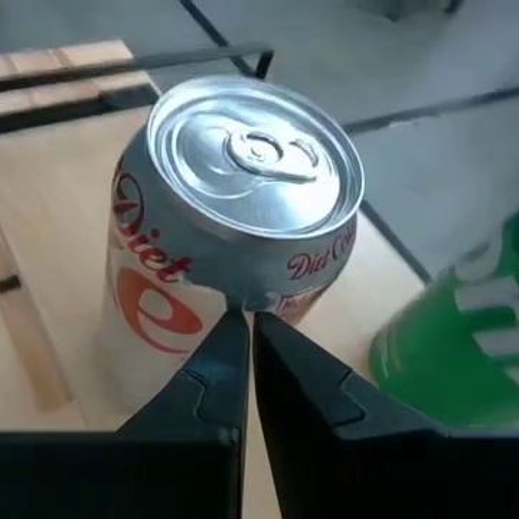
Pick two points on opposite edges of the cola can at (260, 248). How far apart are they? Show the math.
Physical size ≈ 6.7 cm
Opposite edges: (110, 237), (347, 255)
Size in the image = √((347 − 110)² + (255 − 237)²) = 238 px
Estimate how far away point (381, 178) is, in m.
1.88
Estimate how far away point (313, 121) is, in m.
0.14
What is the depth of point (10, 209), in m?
0.23
